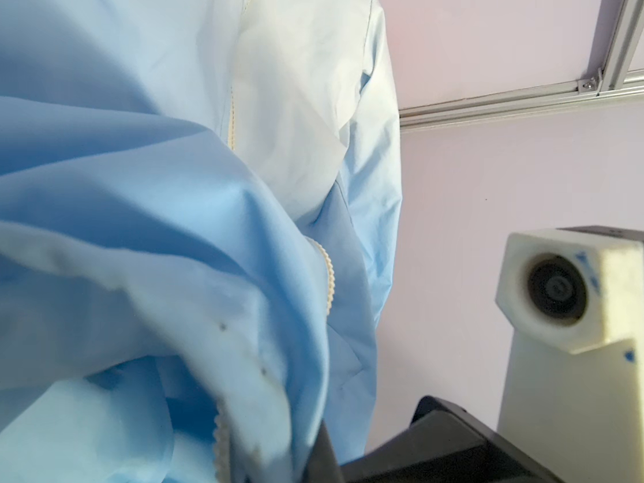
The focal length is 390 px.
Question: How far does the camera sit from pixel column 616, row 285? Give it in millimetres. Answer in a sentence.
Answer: Pixel column 616, row 285 is at a depth of 117 mm.

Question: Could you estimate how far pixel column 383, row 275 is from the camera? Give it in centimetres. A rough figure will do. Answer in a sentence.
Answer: Pixel column 383, row 275 is at a depth of 51 cm.

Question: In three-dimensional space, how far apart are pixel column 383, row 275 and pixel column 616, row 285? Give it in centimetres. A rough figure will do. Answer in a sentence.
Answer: The estimated distance from pixel column 616, row 285 to pixel column 383, row 275 is 39 cm.

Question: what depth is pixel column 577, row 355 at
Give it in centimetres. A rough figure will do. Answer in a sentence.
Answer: Pixel column 577, row 355 is at a depth of 13 cm.

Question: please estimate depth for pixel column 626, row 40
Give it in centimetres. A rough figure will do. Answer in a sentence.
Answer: Relative to the camera, pixel column 626, row 40 sits at a depth of 63 cm.

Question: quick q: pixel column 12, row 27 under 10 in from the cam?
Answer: yep

